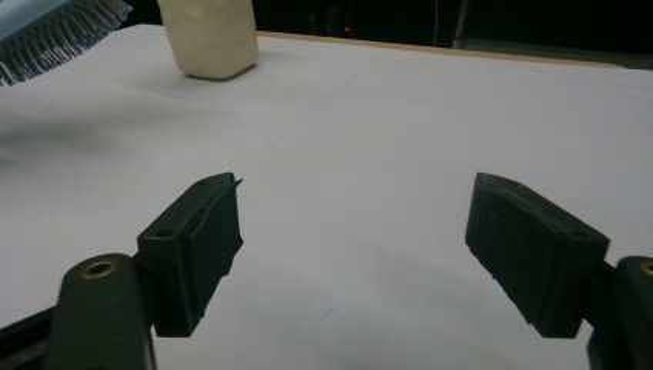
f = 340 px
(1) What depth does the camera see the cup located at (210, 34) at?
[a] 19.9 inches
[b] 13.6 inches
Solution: [b]
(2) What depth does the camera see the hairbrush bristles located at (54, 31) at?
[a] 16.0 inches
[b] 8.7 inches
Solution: [b]
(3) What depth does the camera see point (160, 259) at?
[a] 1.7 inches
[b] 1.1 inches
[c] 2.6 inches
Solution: [c]
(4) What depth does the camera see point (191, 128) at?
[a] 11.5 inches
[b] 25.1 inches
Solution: [a]
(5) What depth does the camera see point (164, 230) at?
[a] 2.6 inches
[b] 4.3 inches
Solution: [a]
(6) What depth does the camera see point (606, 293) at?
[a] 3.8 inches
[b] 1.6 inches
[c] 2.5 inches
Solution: [c]
